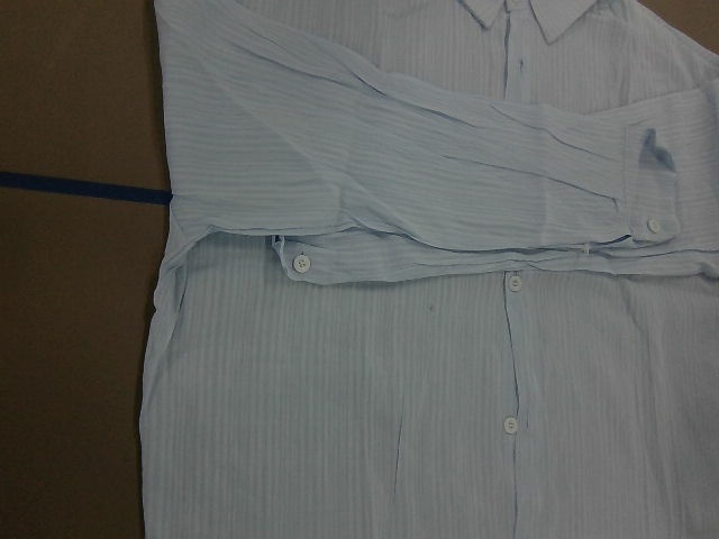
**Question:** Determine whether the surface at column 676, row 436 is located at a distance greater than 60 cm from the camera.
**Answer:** No.

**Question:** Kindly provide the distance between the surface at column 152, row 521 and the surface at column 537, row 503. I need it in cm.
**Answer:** Around 27.5 cm.

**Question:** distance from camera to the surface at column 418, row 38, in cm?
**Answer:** Around 42.7 cm.

